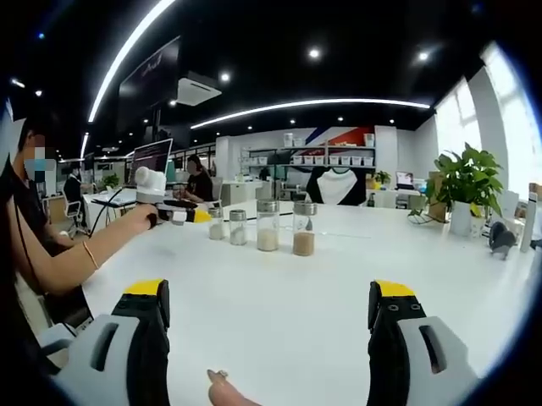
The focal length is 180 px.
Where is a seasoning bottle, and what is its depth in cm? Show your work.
Location: (266, 206)
Opposite edges: (257, 225), (279, 225)
Size in the image = 279 - 257 = 22 px
Real size ~ 5.3 cm
Depth = focal length * real size / size in the image = 180 * 5.3 / 22 = 43.4 cm
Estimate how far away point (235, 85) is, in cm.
312.1
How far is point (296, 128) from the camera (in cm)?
533.3
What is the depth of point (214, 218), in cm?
48.3
